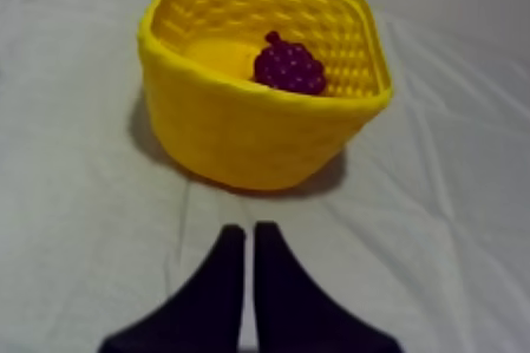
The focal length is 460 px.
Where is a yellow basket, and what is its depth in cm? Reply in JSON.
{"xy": [253, 135], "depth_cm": 29.4}
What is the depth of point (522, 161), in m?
0.494
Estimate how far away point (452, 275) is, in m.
0.344
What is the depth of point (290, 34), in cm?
47.2
